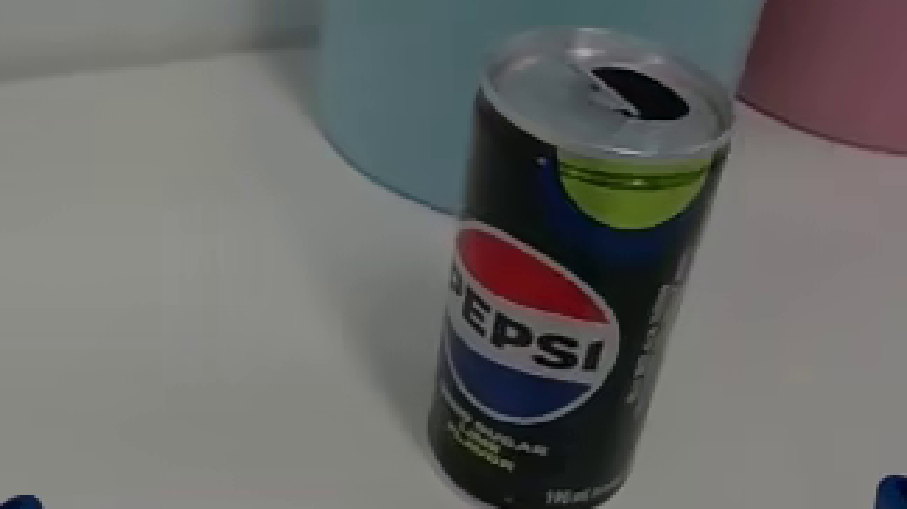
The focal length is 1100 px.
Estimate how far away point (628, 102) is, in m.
0.222
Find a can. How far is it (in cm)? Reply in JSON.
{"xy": [589, 194], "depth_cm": 20.8}
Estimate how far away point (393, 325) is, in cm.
31.3
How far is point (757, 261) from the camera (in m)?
0.362
